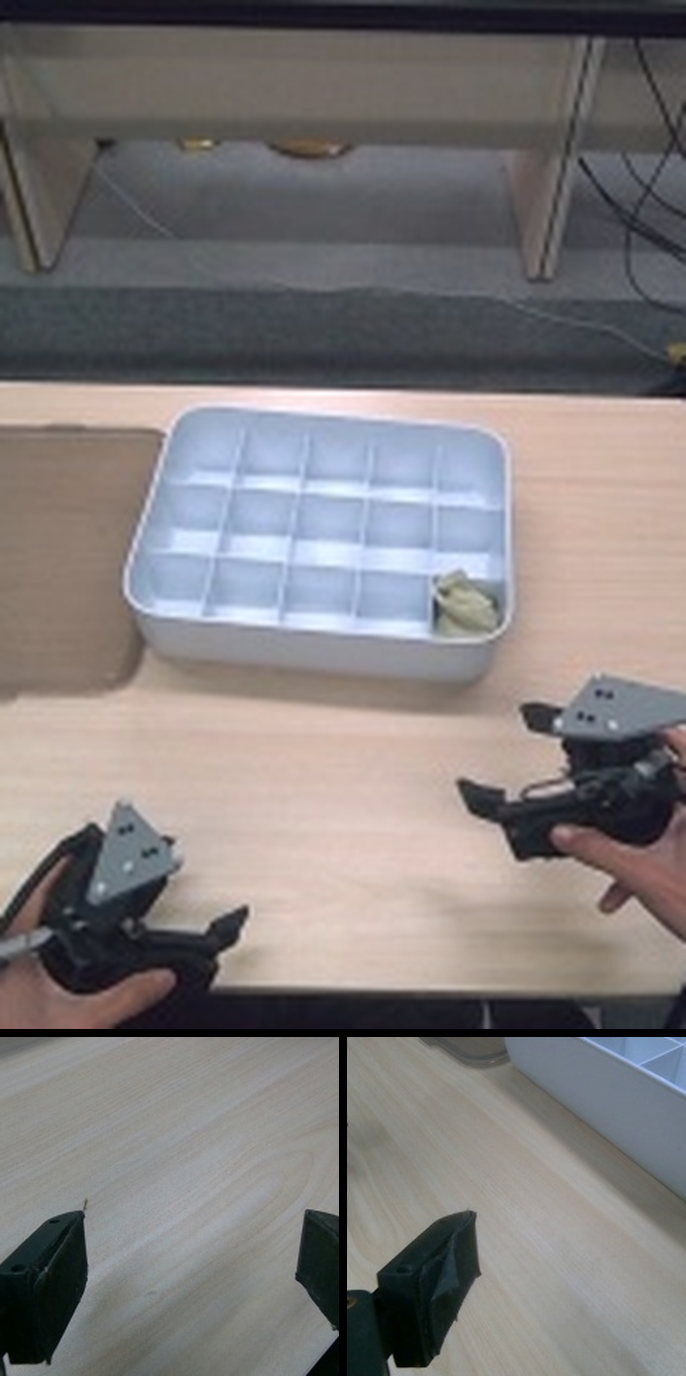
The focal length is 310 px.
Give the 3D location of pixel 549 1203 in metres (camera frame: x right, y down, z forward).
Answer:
(0.024, -0.002, 0.217)

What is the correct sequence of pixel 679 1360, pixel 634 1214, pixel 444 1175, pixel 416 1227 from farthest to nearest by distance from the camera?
pixel 444 1175 → pixel 416 1227 → pixel 634 1214 → pixel 679 1360

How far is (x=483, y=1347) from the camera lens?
16.7cm

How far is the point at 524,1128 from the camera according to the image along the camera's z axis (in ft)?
0.894

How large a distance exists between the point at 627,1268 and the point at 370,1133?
0.846 feet

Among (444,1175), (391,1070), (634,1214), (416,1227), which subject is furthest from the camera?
(391,1070)

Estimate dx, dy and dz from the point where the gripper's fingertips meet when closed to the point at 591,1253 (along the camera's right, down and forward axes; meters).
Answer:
(0.021, 0.023, 0.077)

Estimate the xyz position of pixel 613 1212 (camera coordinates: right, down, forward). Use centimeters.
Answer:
(6.6, 0.4, 20.1)

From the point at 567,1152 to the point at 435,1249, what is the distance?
18.6cm

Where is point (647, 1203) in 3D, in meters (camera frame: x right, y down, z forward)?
(0.090, -0.002, 0.201)

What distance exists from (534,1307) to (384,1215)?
0.433 ft

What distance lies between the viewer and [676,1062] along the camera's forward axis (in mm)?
220

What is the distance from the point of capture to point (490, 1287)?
187 mm

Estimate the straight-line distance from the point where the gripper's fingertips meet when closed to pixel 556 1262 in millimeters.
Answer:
83

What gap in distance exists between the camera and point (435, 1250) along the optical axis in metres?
0.077

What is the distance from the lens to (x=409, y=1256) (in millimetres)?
74

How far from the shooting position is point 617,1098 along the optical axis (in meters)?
0.196

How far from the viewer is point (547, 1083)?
0.276 meters

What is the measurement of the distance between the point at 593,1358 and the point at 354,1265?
161mm

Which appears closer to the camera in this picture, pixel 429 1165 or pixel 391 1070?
pixel 429 1165

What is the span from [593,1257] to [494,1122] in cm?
16.2

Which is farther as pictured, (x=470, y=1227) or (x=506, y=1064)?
(x=506, y=1064)

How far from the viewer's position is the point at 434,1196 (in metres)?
0.241

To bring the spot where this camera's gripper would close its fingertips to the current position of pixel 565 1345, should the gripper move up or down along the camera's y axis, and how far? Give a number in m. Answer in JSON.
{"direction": "down", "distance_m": 0.066}

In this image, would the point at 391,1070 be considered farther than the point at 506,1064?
Yes

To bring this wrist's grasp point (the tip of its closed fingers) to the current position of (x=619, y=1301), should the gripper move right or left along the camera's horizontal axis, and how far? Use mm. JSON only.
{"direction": "right", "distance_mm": 31}

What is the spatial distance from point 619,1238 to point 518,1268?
6.6cm
